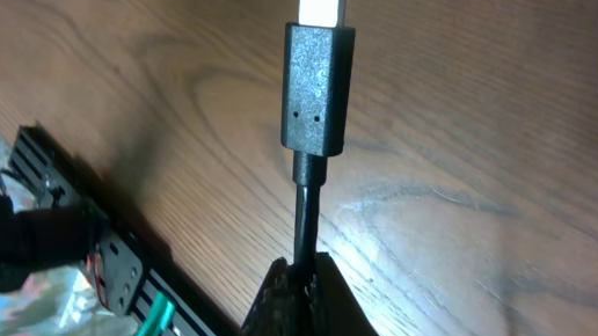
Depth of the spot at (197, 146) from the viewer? Approximately 14.0 inches
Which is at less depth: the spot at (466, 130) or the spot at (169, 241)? The spot at (466, 130)
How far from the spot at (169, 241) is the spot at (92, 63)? Approximately 9.5 inches
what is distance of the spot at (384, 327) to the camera Approximately 10.6 inches
